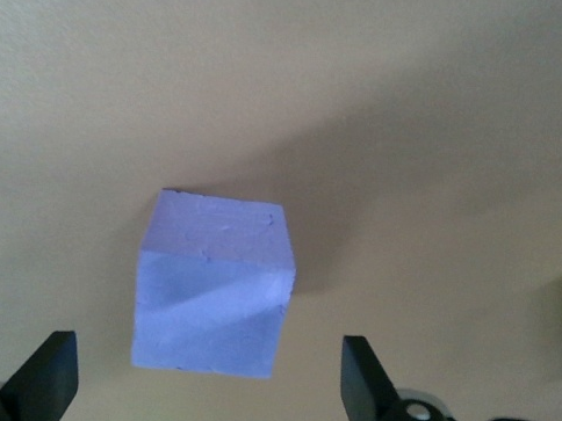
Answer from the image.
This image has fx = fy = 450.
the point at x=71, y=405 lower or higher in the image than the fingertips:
lower
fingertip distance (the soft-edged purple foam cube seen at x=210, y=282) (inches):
1.1
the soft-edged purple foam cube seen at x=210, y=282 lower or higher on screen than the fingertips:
higher
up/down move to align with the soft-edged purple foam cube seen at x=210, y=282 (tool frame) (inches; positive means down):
-0.9
